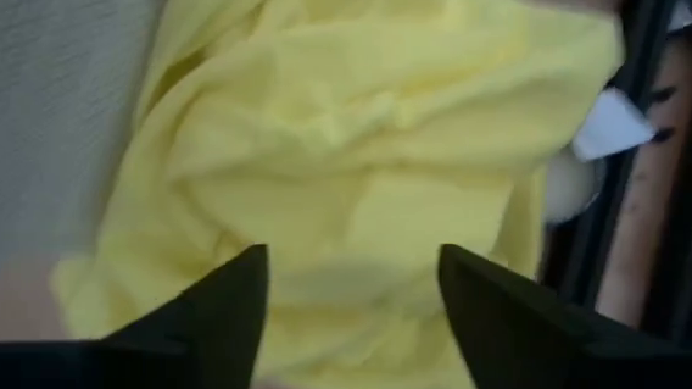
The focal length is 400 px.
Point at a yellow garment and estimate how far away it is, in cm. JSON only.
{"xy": [366, 96], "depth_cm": 15.8}
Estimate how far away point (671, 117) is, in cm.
22.9
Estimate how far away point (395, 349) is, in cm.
19.3
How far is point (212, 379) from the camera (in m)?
0.064
